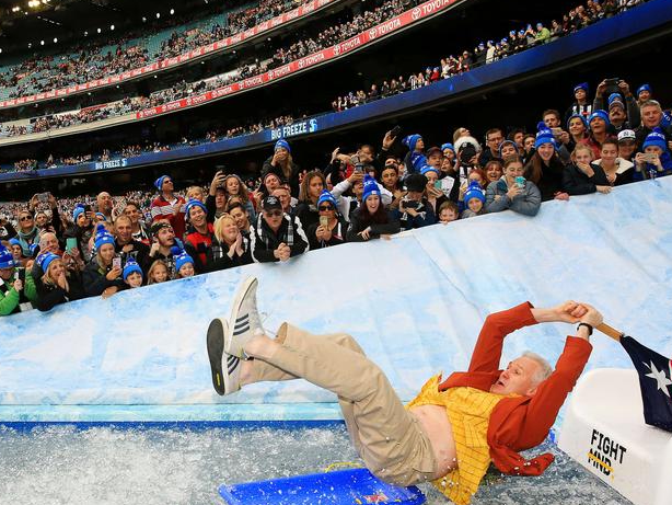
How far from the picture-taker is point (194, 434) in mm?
2708

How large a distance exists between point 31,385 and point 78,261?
4.59 ft

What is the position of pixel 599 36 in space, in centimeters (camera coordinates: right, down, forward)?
(505, -413, 1059)

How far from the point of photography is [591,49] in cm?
1086

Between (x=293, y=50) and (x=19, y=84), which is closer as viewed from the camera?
(x=293, y=50)

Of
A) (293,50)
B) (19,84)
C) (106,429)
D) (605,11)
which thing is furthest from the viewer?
(19,84)

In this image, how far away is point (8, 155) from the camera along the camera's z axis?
32391mm

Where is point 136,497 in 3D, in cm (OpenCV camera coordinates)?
(-77, 94, 214)

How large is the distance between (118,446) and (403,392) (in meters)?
1.42

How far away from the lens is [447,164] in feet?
17.3

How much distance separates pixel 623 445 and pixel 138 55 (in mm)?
31594

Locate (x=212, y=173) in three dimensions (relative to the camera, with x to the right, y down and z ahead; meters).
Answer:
(-5.81, -3.72, 26.20)

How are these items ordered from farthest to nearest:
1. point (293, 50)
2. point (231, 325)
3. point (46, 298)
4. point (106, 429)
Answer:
point (293, 50)
point (46, 298)
point (106, 429)
point (231, 325)

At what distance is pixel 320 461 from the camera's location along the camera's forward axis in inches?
94.9

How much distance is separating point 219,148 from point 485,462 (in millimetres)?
22583

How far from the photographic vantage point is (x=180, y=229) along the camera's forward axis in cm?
494

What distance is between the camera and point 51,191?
101 feet

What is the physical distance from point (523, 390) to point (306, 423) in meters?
1.08

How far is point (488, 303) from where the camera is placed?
135 inches

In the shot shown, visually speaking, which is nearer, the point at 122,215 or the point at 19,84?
the point at 122,215

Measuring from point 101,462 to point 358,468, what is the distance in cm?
115

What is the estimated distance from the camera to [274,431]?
2712 millimetres

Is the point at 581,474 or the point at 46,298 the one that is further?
the point at 46,298
